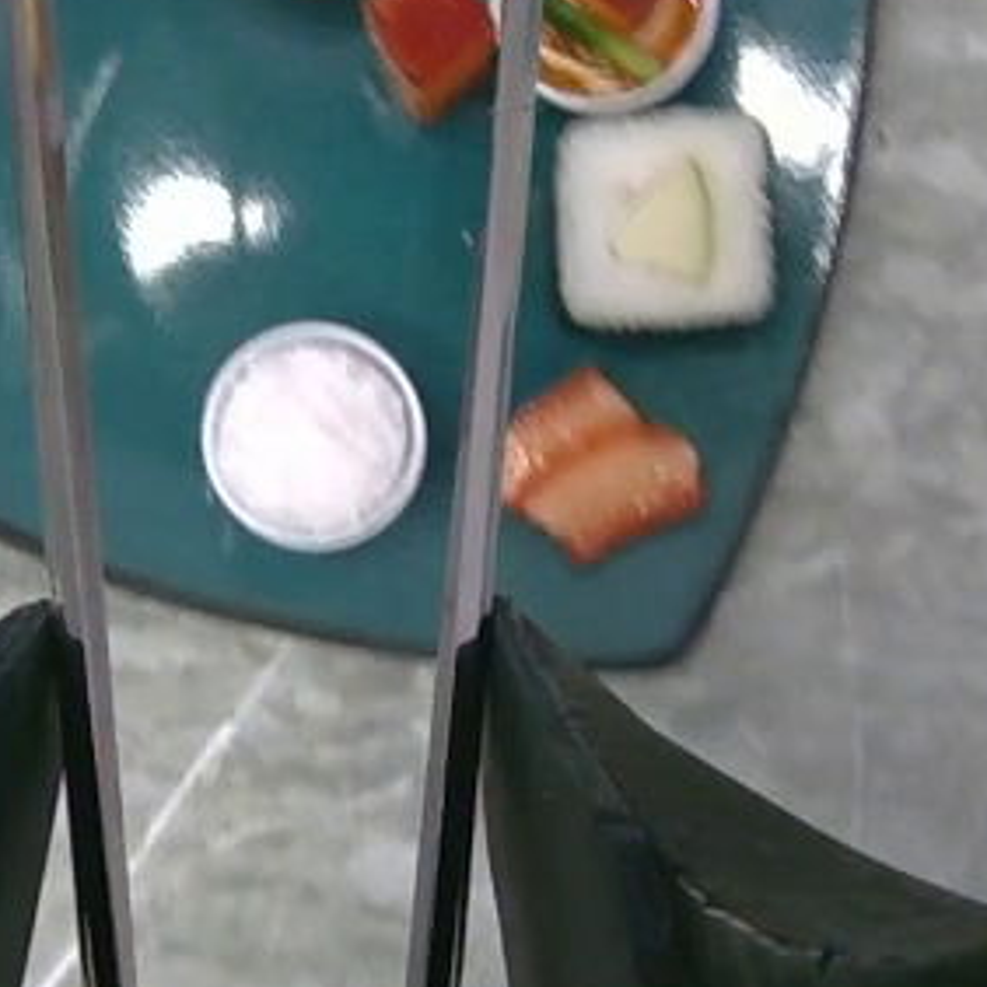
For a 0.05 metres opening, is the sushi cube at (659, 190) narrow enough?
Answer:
Yep.
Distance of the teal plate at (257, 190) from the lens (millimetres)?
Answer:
282 millimetres.
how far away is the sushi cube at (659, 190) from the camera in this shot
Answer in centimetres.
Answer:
26.0 centimetres.
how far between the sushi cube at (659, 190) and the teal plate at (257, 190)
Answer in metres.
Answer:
0.080 metres.
